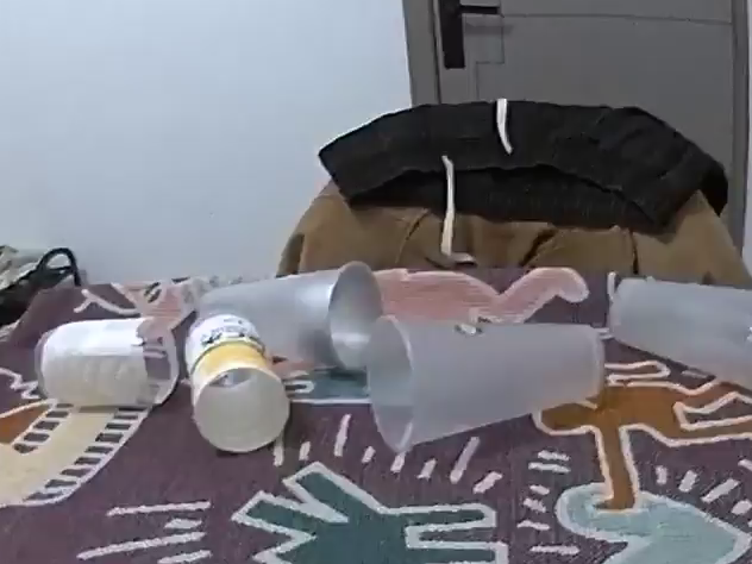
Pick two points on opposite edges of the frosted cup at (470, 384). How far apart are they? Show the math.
Actual size ≈ 16.2 cm
Opposite edges: (368, 384), (601, 384)
Size in pixels = 601 − 368 = 233 px
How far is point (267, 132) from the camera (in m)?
1.868
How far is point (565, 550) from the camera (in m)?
0.369
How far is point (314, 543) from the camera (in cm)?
40.0
